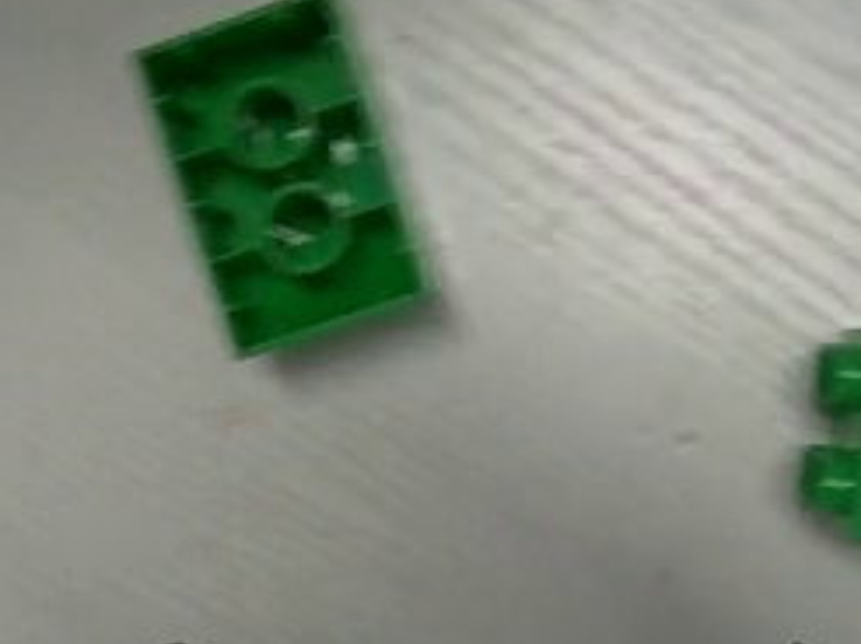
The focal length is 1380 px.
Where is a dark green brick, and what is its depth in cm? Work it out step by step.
Location: (288, 211)
Edge pixels: (234, 17), (338, 329)
Size in the image = √((338 - 234)² + (329 - 17)²) = 329 px
Real size ≈ 4.7 cm
Depth = focal length × real size / size in the image = 1380 × 4.7 / 329 = 19.7 cm
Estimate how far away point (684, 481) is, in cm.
22.5
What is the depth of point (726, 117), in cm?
21.8
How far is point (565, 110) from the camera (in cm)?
21.9
